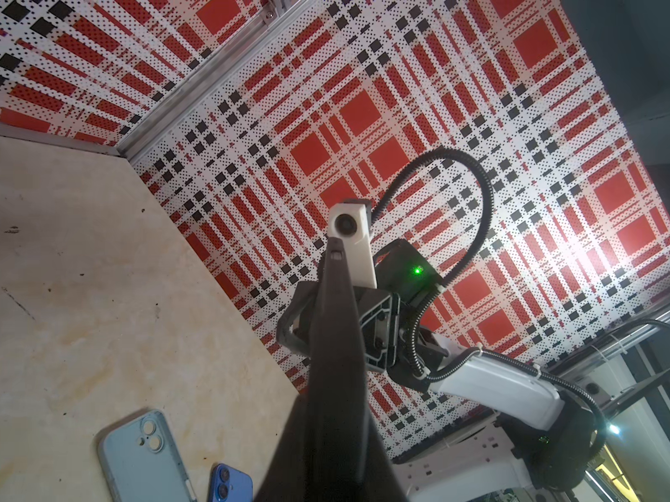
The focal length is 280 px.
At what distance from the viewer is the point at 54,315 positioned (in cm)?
31.1

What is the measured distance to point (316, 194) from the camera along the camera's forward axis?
2.189ft

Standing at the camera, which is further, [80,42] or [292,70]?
[292,70]

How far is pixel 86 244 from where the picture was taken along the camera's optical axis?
0.397 meters

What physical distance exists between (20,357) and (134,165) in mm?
513

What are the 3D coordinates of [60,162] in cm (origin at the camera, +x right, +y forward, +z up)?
(-43.8, 43.8, 13.3)

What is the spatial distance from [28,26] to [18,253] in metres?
0.280

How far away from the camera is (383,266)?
0.343 meters

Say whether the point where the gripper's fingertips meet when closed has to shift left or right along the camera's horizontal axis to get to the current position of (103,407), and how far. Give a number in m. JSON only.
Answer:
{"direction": "left", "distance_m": 0.250}

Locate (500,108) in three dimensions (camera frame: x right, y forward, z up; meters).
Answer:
(0.364, 0.628, 0.293)

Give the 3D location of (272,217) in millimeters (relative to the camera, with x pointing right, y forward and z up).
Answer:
(-151, 678, 76)

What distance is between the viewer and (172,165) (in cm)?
66.0

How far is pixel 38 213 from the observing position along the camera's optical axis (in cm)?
35.9

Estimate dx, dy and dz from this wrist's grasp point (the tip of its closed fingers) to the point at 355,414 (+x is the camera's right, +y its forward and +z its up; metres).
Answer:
(0.007, -0.031, 0.016)

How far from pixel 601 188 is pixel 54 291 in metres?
1.010

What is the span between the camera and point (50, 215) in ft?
1.220

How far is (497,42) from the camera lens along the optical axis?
605mm

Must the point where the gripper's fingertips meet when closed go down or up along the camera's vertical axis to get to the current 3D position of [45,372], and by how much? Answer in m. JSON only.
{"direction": "down", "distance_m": 0.063}

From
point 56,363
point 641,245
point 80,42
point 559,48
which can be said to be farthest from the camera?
point 641,245

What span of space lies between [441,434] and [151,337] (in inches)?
29.54

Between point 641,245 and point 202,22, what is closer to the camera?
point 202,22

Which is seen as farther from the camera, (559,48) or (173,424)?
(559,48)

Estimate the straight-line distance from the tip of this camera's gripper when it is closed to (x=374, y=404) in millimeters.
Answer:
754

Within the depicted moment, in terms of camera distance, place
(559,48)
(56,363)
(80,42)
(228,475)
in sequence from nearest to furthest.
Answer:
(56,363) → (228,475) → (80,42) → (559,48)

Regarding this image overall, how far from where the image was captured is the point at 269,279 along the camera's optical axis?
70.7 cm

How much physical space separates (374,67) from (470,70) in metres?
0.207

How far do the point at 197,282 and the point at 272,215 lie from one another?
220 millimetres
